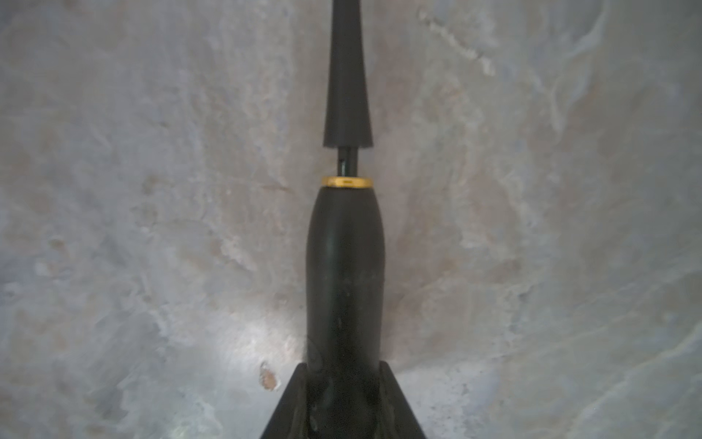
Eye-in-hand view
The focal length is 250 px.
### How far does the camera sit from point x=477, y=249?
0.088 m

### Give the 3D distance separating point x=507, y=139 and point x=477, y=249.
0.035 m

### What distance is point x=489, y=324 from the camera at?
0.095 m

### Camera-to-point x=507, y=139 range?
0.080 m

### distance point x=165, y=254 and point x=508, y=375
0.141 m

